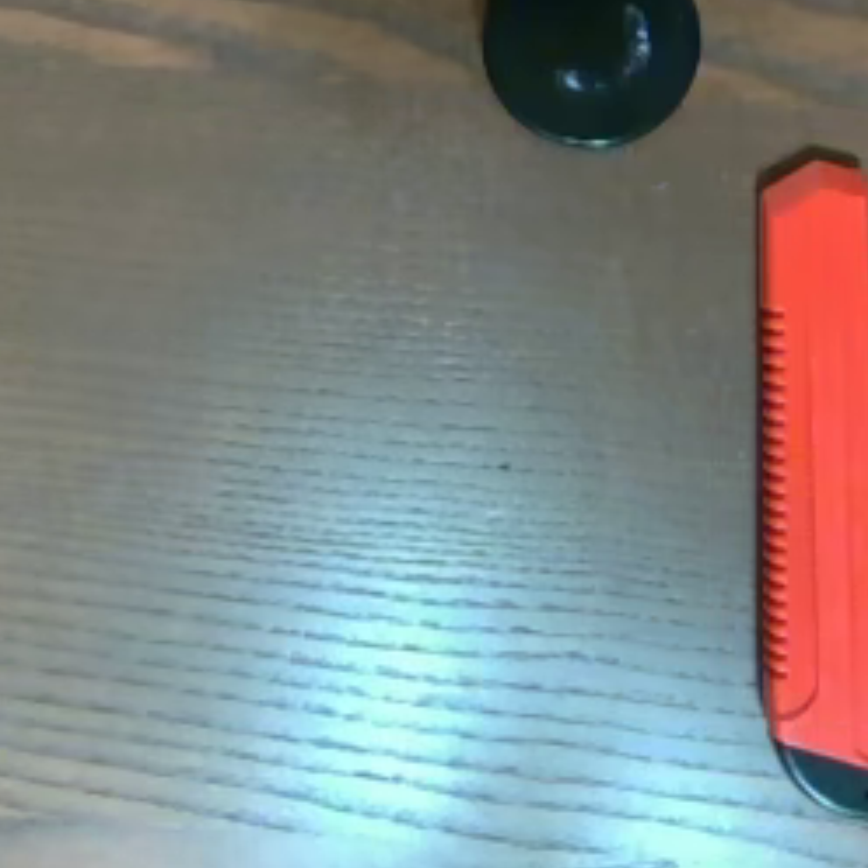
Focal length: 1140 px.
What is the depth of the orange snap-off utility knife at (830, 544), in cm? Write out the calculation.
True size ≈ 14.5 cm
Edges: (785, 177), (864, 816)
Apparent size = √((864 - 785)² + (816 - 177)²) = 644 px
Depth = focal length × true size / apparent size = 1140 × 14.5 / 644 = 25.7 cm
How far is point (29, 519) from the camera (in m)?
0.270
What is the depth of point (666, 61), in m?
0.242
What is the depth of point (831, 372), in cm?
25.3
